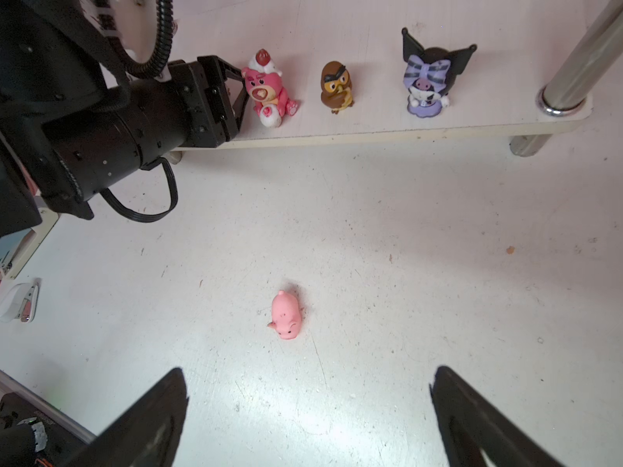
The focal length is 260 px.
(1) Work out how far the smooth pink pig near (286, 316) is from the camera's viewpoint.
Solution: 11.2 in
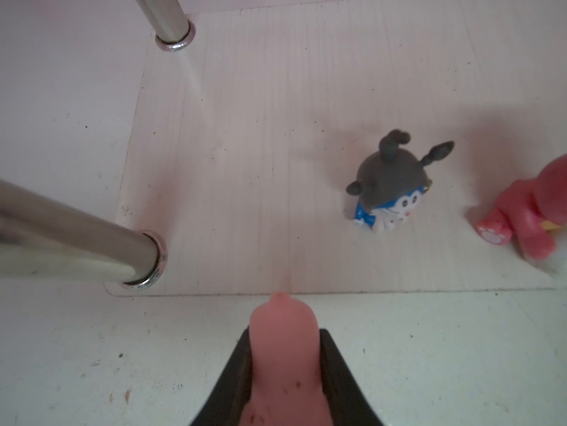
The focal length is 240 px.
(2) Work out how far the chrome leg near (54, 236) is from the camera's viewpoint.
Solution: 3.1 in
